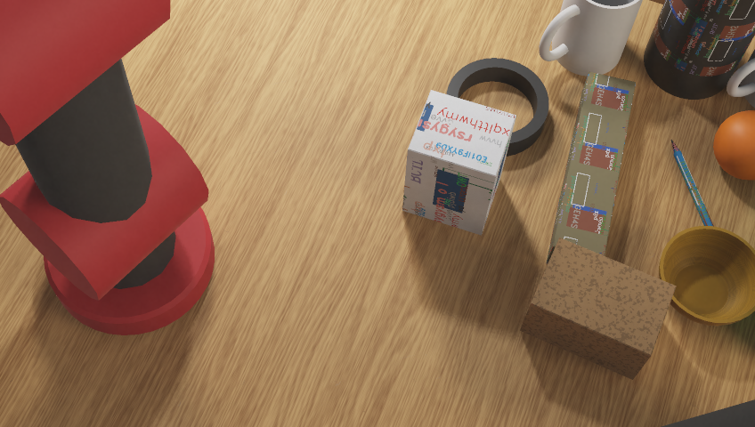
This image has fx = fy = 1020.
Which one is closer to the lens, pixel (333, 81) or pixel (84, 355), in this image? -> pixel (84, 355)
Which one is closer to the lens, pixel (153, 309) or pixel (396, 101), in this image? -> pixel (153, 309)
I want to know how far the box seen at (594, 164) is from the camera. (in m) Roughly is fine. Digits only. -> 0.93
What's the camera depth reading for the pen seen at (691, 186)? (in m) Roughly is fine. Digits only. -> 0.96
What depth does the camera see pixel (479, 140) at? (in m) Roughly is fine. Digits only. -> 0.85
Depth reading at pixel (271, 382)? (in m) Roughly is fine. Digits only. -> 0.87
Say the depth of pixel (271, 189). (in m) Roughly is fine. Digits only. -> 0.95
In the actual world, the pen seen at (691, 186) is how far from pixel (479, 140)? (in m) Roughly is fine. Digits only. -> 0.23
